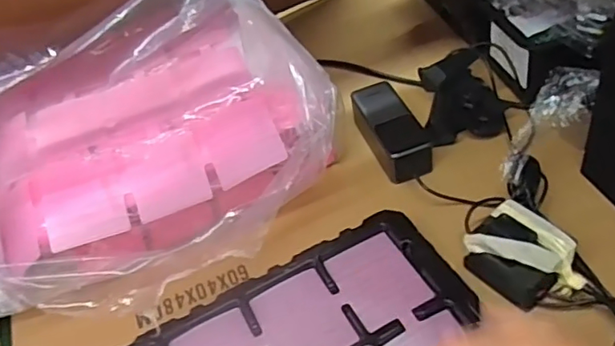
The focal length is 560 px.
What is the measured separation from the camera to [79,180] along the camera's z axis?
1.809 feet

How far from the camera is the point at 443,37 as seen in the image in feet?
2.649

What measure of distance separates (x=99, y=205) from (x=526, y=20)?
0.521 m

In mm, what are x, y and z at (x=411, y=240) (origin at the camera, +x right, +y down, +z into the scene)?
(104, 67, 566)

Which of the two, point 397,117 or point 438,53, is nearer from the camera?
point 397,117

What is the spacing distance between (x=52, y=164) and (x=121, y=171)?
0.069 m

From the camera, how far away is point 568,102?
570 millimetres

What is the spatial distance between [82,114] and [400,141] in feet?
1.193

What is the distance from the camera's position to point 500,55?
0.708 meters

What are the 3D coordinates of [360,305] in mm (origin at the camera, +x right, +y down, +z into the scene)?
(49, 123, 534)

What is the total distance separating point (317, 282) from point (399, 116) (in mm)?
237

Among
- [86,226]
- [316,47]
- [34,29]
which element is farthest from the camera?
[316,47]

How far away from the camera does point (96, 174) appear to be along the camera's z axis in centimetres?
55.6

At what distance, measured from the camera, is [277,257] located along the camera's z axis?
625 millimetres

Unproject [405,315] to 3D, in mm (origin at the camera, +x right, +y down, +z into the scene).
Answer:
(88, 129, 516)

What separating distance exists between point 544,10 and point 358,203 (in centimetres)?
31.6

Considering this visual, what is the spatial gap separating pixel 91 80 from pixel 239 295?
301 millimetres

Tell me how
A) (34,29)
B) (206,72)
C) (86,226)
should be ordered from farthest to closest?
(34,29)
(206,72)
(86,226)

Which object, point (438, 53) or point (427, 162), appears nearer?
point (427, 162)

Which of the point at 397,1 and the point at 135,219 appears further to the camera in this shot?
the point at 397,1

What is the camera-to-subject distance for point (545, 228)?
0.534 metres

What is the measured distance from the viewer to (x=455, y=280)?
0.530 m

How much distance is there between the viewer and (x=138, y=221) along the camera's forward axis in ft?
1.771
